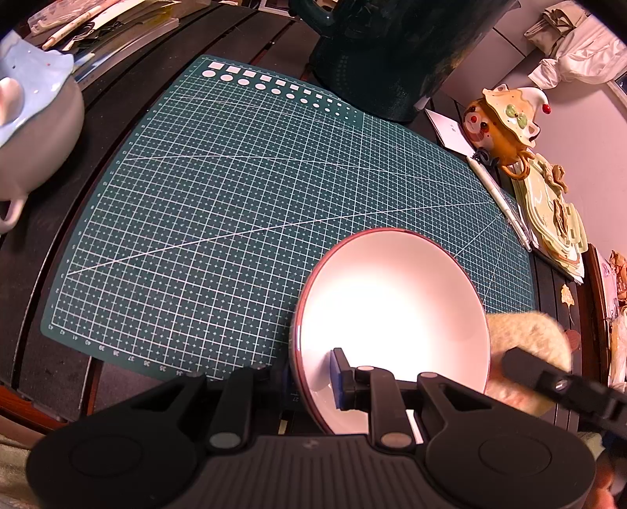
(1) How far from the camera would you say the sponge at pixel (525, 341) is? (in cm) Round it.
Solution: 13
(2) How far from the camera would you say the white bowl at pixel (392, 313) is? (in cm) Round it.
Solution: 15
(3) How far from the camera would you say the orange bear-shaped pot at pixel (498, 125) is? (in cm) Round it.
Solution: 28
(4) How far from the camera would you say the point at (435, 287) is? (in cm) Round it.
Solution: 15
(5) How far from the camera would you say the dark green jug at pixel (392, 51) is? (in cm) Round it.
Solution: 20
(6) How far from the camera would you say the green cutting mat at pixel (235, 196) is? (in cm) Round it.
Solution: 19
